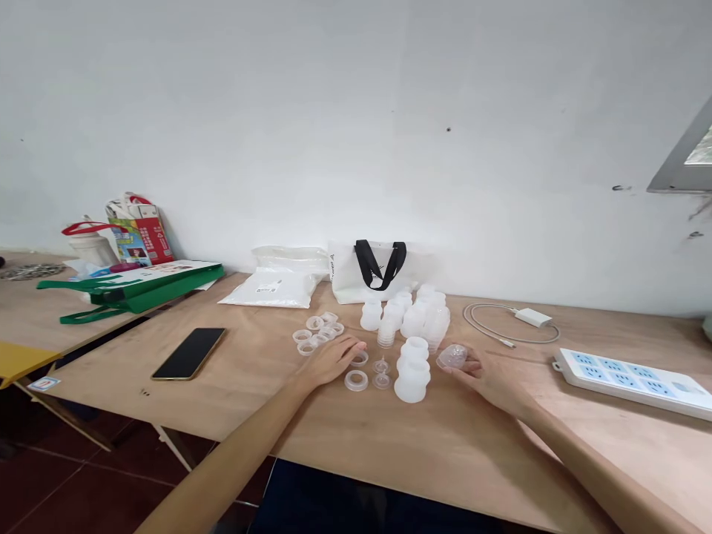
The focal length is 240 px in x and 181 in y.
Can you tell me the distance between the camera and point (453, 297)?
77.4 centimetres

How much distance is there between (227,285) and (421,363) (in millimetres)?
699

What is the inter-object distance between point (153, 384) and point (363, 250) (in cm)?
55.4

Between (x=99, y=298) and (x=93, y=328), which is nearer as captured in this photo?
(x=93, y=328)

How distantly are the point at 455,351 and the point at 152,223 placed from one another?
3.510 feet

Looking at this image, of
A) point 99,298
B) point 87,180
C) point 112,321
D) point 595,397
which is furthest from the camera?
point 87,180

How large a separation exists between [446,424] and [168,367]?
0.527m

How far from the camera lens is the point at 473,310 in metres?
0.724

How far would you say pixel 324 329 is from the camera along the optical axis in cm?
56.4

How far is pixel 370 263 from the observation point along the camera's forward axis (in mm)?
579

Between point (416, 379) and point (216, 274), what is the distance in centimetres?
81.6

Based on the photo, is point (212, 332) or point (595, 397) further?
point (212, 332)

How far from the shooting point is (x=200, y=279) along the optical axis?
793mm

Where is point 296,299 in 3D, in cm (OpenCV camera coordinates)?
(-16.9, 12.2, 65.7)

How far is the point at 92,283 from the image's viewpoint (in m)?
0.585

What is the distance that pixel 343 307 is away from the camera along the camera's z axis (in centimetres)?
68.9

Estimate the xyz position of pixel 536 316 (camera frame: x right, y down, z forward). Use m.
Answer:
(0.478, 0.175, 0.664)

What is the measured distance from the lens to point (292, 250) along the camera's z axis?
0.814m

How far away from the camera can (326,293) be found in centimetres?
78.5

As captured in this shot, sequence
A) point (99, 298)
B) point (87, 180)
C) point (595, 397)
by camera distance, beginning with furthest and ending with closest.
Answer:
point (87, 180) → point (99, 298) → point (595, 397)

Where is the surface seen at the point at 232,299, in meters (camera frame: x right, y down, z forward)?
(-0.371, 0.131, 0.684)

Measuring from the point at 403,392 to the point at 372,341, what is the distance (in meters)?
0.163

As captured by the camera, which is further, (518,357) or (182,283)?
(182,283)
